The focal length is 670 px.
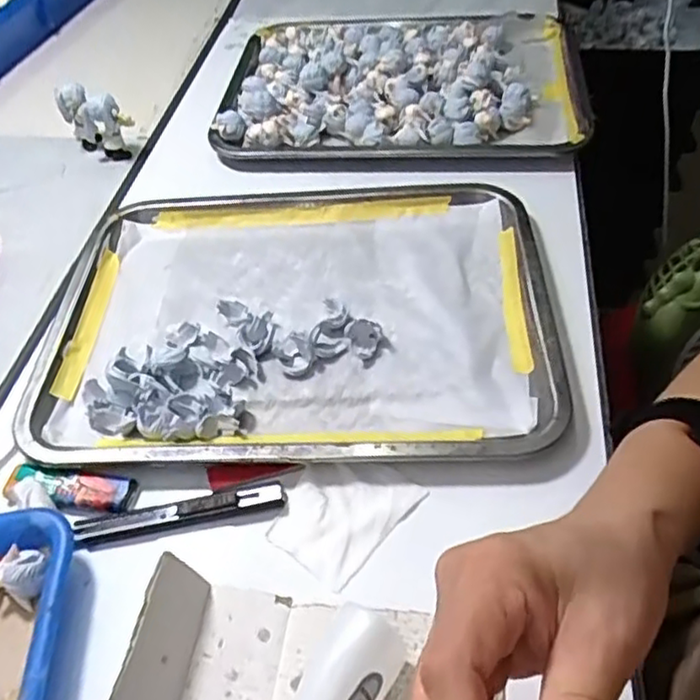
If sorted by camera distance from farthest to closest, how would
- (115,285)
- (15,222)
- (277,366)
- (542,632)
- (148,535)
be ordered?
1. (15,222)
2. (115,285)
3. (277,366)
4. (148,535)
5. (542,632)

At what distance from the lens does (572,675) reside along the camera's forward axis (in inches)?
8.16

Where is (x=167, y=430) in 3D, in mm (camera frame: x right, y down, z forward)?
(-113, 50, 417)

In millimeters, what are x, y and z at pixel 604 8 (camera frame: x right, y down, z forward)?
(298, -400, 789)

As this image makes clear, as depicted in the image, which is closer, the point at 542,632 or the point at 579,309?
the point at 542,632

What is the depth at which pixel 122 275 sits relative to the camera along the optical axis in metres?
0.531

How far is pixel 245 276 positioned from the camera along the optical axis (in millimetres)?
522

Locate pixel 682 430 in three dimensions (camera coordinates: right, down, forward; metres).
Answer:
(0.151, 0.037, 0.306)

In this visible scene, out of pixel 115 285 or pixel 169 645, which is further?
pixel 115 285

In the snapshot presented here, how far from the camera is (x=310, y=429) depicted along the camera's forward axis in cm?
42.7

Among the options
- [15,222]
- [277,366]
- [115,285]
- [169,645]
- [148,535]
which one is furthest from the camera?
[15,222]

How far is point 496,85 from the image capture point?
57.9cm

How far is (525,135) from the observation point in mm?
558

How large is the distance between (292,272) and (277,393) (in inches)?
4.45

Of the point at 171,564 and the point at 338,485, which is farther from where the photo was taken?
the point at 338,485

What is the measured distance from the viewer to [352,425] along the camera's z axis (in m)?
0.431

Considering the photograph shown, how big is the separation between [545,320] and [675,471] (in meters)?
0.181

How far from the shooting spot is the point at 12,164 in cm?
63.5

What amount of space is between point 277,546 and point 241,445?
0.064m

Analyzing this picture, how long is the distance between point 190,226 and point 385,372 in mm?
222

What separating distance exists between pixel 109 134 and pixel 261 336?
29.7 cm

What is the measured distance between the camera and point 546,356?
0.436m

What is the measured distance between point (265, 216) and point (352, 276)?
0.332 feet
